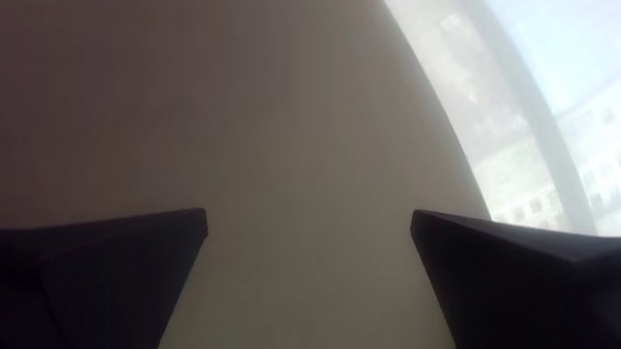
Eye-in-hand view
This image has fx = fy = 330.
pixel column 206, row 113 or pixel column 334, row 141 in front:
Pixel column 206, row 113
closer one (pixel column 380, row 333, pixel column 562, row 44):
Pixel column 380, row 333
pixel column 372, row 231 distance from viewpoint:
0.206 meters
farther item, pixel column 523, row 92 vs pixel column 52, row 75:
Pixel column 523, row 92
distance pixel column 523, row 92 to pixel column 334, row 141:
0.600 meters
